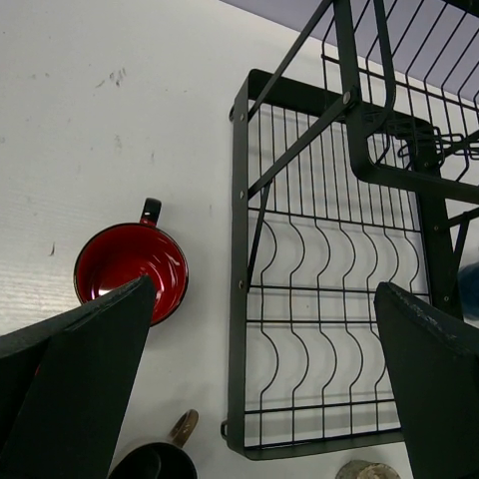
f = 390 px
Question: How much approach distance remains between the fingertips and the red mug in centimetres?
Answer: 14.4

Question: Where is the red mug left-right relative to the gripper fingers, and how far in centimetres?
Answer: 14.0 left

